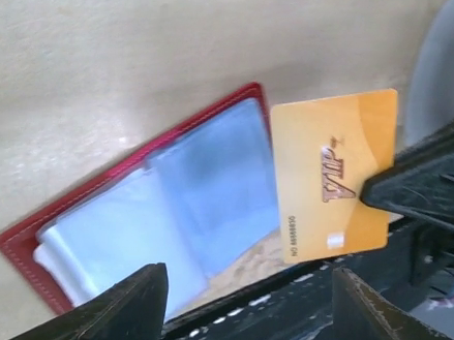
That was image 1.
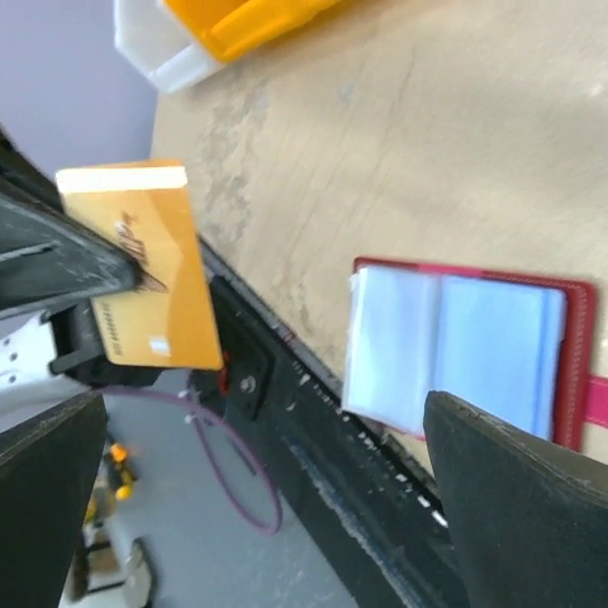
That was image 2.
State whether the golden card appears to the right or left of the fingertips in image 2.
Left
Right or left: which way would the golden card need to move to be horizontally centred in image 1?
Left
